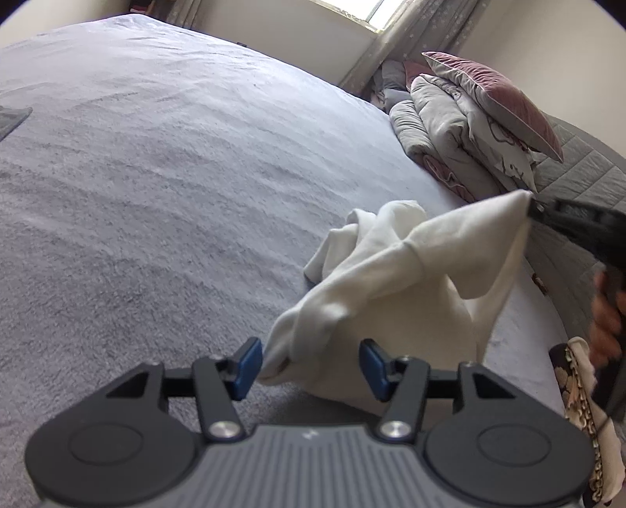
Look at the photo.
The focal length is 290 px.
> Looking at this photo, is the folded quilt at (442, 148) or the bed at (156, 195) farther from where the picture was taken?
The folded quilt, by depth.
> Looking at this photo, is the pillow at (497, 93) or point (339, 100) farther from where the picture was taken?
Point (339, 100), by depth.
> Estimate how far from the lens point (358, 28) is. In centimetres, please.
That's 169.4 cm.
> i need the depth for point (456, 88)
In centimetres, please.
Maybe 82.5 cm.
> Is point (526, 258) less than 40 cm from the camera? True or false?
false
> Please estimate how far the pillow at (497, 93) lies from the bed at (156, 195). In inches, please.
34.7 in
